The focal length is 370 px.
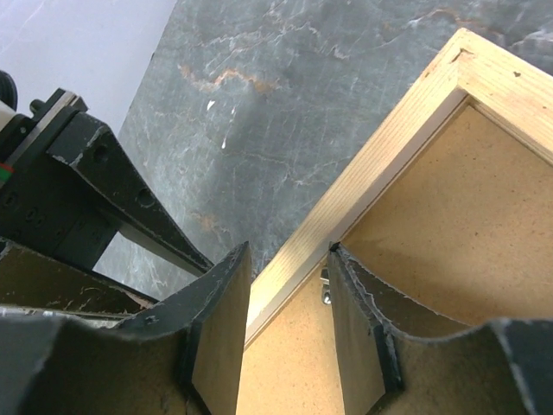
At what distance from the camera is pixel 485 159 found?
0.12 metres

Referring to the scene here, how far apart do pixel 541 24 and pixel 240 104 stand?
0.591 ft

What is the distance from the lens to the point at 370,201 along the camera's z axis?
15.0 cm

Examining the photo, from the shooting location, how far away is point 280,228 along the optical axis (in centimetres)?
20.3

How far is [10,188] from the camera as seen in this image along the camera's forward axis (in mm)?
131

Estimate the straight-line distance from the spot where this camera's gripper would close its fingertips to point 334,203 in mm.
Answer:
27

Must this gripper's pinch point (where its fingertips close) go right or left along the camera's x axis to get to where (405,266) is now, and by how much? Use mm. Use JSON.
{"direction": "right", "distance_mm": 44}

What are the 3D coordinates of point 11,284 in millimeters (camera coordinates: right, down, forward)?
(-89, 26, 129)

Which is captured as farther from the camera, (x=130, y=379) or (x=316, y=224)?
(x=316, y=224)

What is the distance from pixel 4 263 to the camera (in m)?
0.12

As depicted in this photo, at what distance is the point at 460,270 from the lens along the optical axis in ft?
0.41

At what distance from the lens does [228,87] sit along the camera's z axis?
0.28 m

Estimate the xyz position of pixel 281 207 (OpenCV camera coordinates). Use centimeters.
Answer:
(0.3, 0.0, 20.5)

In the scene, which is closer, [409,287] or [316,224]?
[409,287]

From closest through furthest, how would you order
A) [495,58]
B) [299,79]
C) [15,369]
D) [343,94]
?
[15,369]
[495,58]
[343,94]
[299,79]

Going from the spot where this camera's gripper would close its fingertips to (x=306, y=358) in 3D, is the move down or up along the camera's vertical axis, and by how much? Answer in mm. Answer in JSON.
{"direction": "down", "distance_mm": 47}

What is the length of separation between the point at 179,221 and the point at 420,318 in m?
0.25

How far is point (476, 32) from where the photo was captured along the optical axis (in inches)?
5.30

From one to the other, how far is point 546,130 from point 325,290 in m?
0.10

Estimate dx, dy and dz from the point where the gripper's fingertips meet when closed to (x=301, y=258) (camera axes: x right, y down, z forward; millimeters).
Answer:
(6, 5, 14)

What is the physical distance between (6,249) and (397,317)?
0.403 ft

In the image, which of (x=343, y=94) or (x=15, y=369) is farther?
(x=343, y=94)

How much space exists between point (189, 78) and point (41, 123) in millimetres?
210

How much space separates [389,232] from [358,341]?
0.245 ft

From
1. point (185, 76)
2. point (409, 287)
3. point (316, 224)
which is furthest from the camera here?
point (185, 76)

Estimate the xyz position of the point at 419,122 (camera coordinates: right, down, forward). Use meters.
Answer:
(0.052, -0.031, 0.133)

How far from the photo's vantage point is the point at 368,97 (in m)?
0.17
